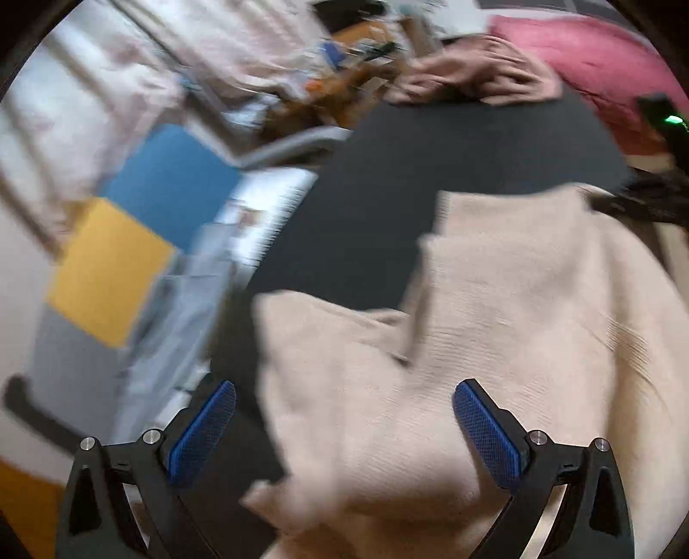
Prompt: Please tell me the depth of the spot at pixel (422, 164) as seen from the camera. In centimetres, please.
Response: 35.9 cm

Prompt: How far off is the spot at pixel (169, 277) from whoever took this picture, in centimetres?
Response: 62.3 cm

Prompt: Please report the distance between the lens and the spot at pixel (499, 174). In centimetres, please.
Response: 28.5 cm

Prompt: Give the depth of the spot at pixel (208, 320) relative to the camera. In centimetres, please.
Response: 55.4 cm

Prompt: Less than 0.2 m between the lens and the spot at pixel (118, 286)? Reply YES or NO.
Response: NO

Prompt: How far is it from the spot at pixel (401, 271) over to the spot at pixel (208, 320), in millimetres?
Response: 468 mm

